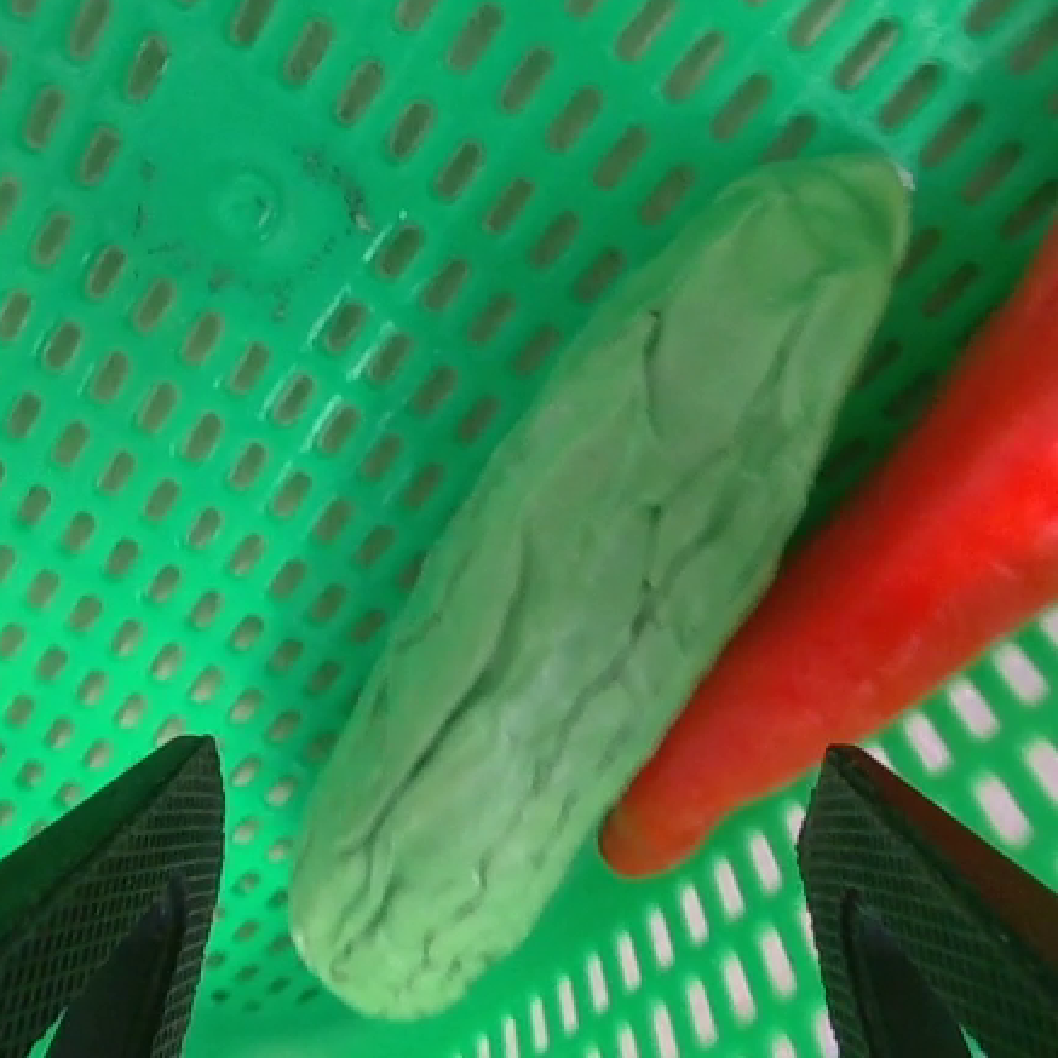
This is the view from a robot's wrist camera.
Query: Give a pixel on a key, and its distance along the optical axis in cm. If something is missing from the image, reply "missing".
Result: missing
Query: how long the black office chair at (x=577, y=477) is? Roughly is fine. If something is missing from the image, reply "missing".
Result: missing
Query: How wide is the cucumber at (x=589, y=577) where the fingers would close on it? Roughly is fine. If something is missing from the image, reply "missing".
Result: Maybe 3 cm.
